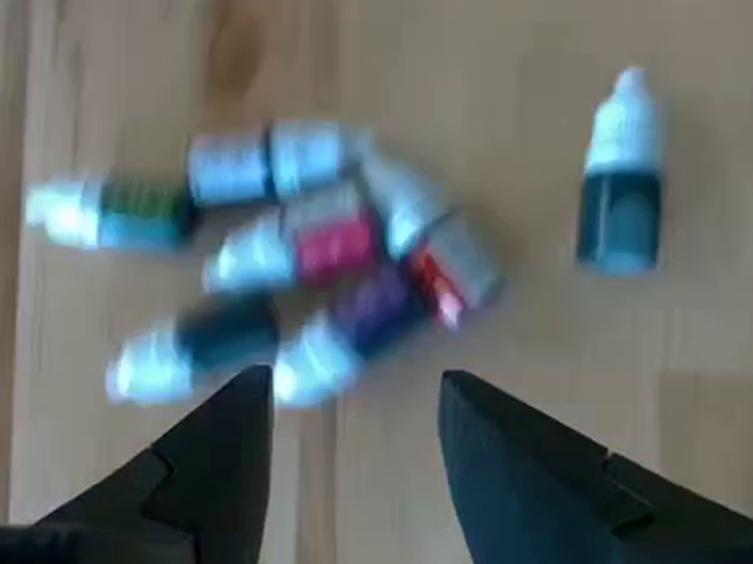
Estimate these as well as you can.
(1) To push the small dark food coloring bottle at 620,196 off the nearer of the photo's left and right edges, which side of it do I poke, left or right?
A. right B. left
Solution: B.
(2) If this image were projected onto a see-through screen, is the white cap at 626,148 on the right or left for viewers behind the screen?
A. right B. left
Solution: B.
